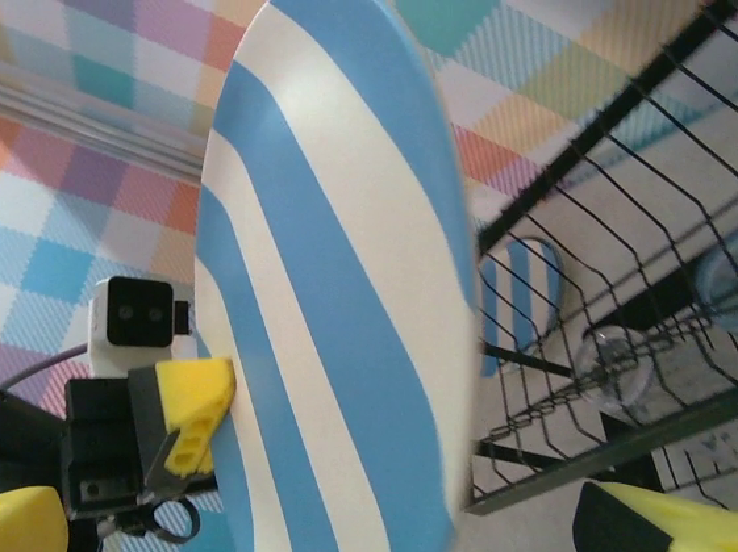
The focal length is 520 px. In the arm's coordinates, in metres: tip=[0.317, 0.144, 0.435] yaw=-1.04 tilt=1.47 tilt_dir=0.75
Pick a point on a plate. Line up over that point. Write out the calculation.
Plate: pixel (336, 275)
Going straight down, the gripper lands at: (429, 537)
Gap right in the picture ≈ 0.008 m (measured in the arm's xy plane; from this camera angle, the point appears left of the landing spot)
Gap up in the picture ≈ 0.065 m
Picture right, in the arm's axes = (cos(yaw), sin(yaw)) = (cos(-1.04), sin(-1.04)) = (0.506, -0.862)
Picture up, in the arm's axes = (-sin(yaw), cos(yaw)) = (0.862, 0.506)
Move = gap right × picture right + gap up × picture up = 0.008 × (0.506, -0.862) + 0.065 × (0.862, 0.506) = (0.060, 0.026) m
Target = tip + move = (0.317, 0.144) + (0.060, 0.026) = (0.377, 0.170) m
Length of the move = √(0.060² + 0.026²) = 0.065 m
Lined up before moving (within 0.02 m)? 0.065 ≥ 0.02, so no
